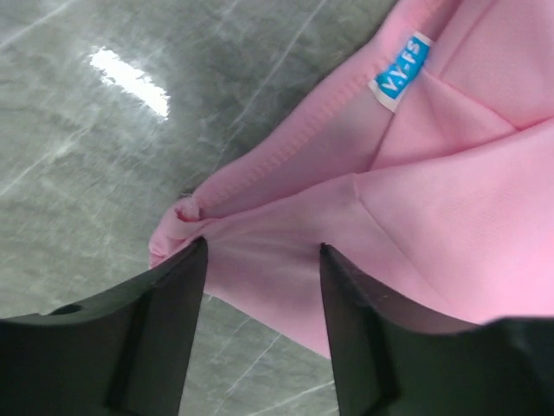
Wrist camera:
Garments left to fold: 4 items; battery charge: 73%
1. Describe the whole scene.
A piece of pink fabric with stitched seams and a small blue and white tag lies on a grey surface with pale streaks. Two dark gripper fingers reach in from the bottom of the view, over the fabric's lower edge. A bright reflection shows on the surface at the upper left.
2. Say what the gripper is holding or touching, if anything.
It appears to be touching the pink fabric
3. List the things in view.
Pink fabric, blue and white tag, grey streaked surface, two dark gripper fingers
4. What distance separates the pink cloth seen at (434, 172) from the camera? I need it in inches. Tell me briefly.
Around 5.2 inches.
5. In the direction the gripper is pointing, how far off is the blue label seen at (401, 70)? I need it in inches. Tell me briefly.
Roughly 1.3 inches.
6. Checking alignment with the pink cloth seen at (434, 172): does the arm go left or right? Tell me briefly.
That's right.
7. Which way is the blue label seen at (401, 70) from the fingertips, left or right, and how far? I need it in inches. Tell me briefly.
Approximately 2.0 inches right.
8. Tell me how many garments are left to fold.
4 items
